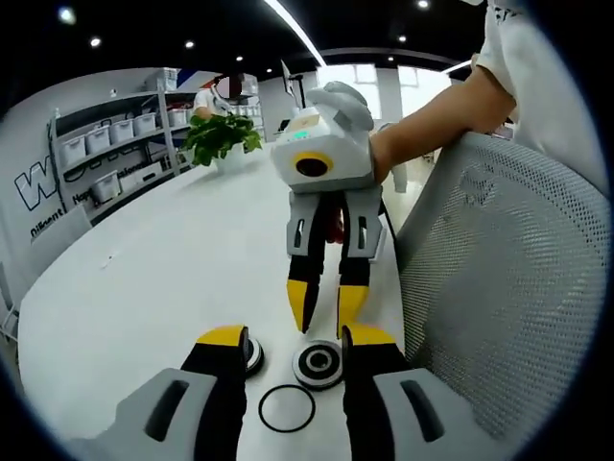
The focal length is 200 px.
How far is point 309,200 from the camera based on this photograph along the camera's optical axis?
18.8 cm

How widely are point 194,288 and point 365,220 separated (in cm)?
23.1

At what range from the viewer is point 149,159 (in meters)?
2.01

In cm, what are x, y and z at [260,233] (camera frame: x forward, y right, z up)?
(34.7, -7.4, 0.1)

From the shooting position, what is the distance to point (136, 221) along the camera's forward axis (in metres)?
0.52

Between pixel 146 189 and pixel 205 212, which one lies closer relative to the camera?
pixel 205 212

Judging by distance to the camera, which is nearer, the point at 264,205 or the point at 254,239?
the point at 254,239

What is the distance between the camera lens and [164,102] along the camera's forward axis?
1.62 m

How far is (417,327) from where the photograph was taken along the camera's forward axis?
18.5 cm

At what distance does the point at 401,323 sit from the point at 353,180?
0.14m

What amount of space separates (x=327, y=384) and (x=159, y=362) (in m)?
0.17

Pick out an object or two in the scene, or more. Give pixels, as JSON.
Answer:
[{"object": "loose black rubber ring", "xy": [286, 408]}]

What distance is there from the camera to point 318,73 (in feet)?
13.85

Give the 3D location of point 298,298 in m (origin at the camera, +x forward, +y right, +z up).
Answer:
(0.169, -0.004, -0.055)

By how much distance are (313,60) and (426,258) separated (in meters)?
5.77

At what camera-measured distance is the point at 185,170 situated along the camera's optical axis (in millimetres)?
2295

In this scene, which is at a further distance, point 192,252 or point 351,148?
point 192,252

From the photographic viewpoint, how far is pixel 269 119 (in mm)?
5058
